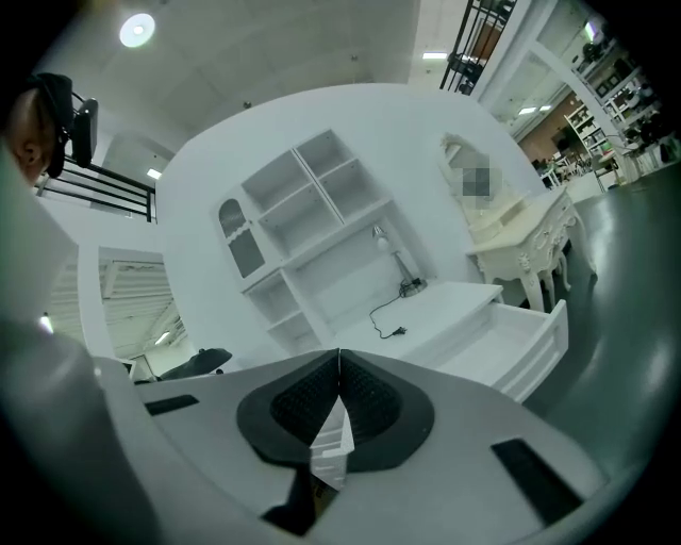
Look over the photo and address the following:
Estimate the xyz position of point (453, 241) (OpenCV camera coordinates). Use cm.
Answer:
(78.3, -20.9, 95.3)

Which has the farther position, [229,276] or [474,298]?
[229,276]

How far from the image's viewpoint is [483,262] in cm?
83.3

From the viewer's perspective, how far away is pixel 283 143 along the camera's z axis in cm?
109.1

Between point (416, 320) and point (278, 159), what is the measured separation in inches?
45.94

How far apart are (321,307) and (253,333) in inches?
23.53

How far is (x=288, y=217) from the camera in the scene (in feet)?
3.343

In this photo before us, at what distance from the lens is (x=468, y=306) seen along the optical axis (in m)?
0.416

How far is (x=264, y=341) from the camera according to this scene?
1095 mm

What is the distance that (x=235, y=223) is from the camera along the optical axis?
2.845ft

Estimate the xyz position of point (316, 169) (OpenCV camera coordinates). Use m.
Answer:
(-0.165, -0.742, 1.049)

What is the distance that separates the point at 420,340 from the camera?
41.9 cm

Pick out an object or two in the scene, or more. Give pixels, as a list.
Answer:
- open drawer (511, 340)

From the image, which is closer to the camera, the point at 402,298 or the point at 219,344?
the point at 402,298

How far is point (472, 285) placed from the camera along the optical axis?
502 mm

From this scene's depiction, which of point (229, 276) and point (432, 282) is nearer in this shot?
point (432, 282)

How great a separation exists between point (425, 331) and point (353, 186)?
96.6 cm

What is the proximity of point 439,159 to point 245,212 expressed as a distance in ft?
4.636
